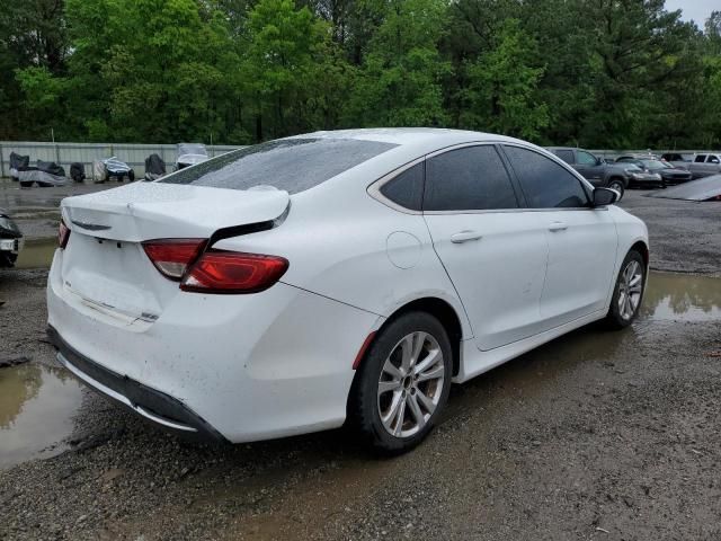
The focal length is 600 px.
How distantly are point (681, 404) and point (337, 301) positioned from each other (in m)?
2.41

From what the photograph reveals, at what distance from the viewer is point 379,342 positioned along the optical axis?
2701 mm

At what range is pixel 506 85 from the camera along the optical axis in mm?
39500

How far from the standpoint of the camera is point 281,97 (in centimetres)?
4047

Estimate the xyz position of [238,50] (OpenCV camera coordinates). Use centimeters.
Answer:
(-852, -1535, 4156)

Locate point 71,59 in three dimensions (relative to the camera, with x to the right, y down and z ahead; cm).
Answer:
(-1979, -1447, 4084)

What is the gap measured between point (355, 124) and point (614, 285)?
36.7 metres

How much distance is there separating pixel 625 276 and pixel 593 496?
8.90ft

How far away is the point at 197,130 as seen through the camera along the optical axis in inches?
1506

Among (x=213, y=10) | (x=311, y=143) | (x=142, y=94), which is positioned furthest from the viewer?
(x=213, y=10)

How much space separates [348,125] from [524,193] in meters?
37.8

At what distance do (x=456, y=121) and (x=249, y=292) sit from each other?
1632 inches

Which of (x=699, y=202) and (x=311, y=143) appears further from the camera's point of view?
(x=699, y=202)

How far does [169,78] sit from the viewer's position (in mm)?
36938

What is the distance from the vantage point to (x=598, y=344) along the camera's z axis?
4699 millimetres

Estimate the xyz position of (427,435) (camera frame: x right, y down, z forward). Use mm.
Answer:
(351, 863, 3119)

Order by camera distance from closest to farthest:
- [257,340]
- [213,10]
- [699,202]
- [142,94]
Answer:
[257,340]
[699,202]
[142,94]
[213,10]

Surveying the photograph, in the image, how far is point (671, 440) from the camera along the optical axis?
3152mm

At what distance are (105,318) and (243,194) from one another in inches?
31.8

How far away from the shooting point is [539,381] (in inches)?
155

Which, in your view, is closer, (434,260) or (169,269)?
(169,269)

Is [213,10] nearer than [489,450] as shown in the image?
No

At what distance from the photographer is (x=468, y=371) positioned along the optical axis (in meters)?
3.26
